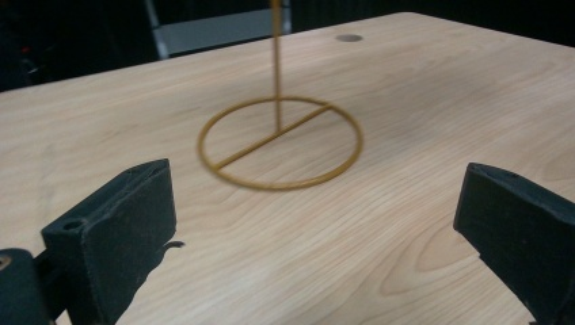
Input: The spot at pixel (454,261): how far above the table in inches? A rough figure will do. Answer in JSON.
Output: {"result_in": 0}
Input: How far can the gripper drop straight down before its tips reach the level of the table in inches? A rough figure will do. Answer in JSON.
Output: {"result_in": 3}
